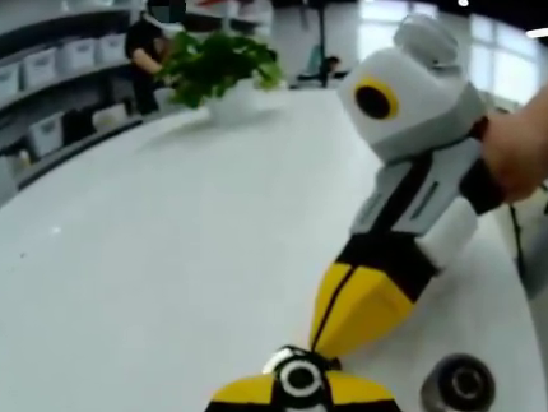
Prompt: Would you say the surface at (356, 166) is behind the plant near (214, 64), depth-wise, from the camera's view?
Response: no

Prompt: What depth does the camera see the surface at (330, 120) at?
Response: 27.6 inches

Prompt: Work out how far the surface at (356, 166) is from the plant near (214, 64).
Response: 18.8 inches

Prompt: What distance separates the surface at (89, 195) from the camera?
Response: 16.2 inches

